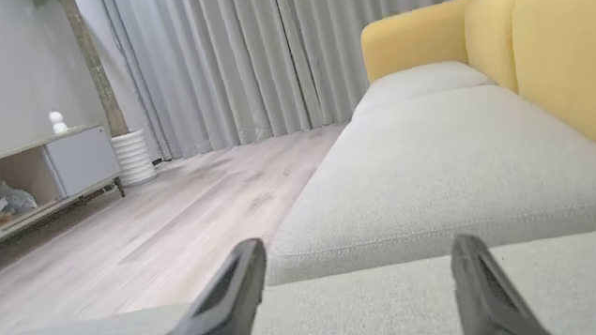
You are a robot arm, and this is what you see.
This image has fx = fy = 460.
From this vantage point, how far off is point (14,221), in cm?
239.3 centimetres

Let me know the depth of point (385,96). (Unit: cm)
185.8 centimetres

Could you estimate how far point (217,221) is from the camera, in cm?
204.0 centimetres

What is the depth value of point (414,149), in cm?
86.3 centimetres

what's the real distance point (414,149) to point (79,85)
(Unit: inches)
124.3 inches

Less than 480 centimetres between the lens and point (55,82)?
yes

